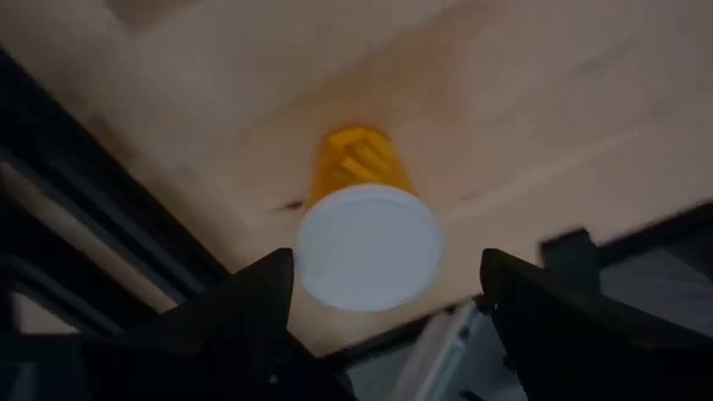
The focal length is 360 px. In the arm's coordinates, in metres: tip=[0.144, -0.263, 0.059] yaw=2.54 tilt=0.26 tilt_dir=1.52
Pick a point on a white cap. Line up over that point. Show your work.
White cap: pixel (370, 237)
Spot straight below the gripper: (391, 263)
Error right in the picture ≈ -0.006 m
Error up in the picture ≈ 0.009 m
Picture right, in the arm's axes = (cos(yaw), sin(yaw)) = (cos(2.54), sin(2.54)) = (-0.824, 0.566)
Picture up, in the arm's axes = (-sin(yaw), cos(yaw)) = (-0.566, -0.824)
Move = error right × picture right + error up × picture up = -0.006 × (-0.824, 0.566) + 0.009 × (-0.566, -0.824) = (0.000, -0.011) m
New position = tip + move = (0.144, -0.263) + (0.000, -0.011) = (0.144, -0.274) m
Length of the move = √(0.000² + (-0.011)²) = 0.011 m
Lined up to begin with (within 0.02 m)? 0.011 < 0.02, so yes
